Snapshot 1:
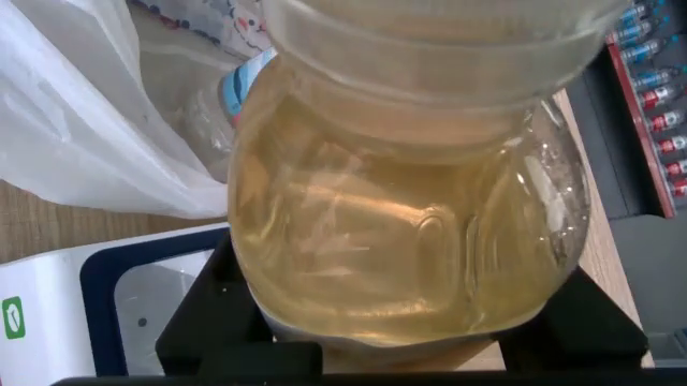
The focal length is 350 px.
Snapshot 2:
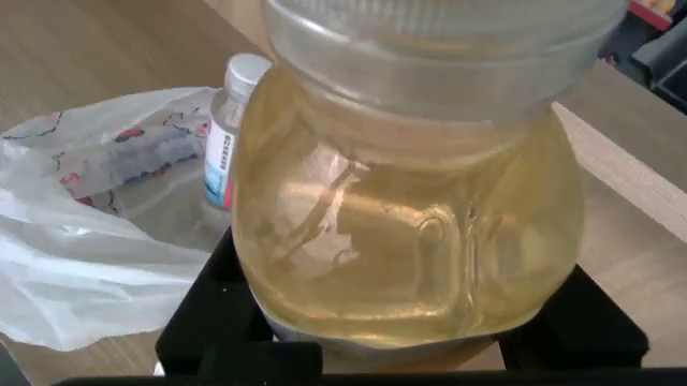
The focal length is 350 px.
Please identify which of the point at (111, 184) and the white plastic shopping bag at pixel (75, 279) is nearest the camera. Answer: the white plastic shopping bag at pixel (75, 279)
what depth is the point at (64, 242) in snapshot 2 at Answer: 256 mm
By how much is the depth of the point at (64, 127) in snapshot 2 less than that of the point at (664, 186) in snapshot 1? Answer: 1278 mm
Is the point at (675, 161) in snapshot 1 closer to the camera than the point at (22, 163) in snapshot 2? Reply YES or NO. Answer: NO
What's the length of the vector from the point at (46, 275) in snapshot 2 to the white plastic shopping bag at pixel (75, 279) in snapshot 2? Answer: 20 mm
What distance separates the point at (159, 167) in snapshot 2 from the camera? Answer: 402 mm
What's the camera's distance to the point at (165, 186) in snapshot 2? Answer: 395 mm
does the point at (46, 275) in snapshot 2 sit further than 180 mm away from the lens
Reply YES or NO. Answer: YES
